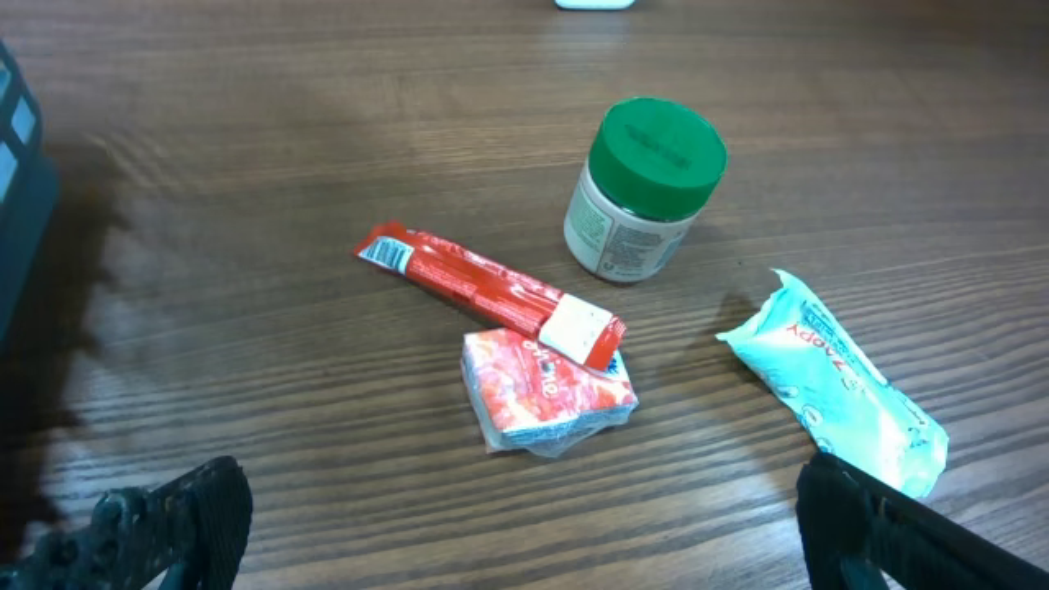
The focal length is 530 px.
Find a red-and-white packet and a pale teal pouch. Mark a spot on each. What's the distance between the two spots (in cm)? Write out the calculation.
Red-and-white packet: at (551, 317), depth ≈ 25.1 cm
Pale teal pouch: at (858, 415), depth ≈ 27.0 cm
Gap in the image plane ≈ 16.6 cm
Depth gap = 27.0 − 25.1 = 1.9 cm
Total distance = √(gap in the image plane² + depth gap²) = √(16.6² + 1.9²) = 16.7 cm
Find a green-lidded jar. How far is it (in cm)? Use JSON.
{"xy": [658, 161], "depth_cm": 25.5}
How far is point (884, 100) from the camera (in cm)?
48.6
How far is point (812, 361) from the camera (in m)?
0.268
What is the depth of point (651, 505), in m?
0.249
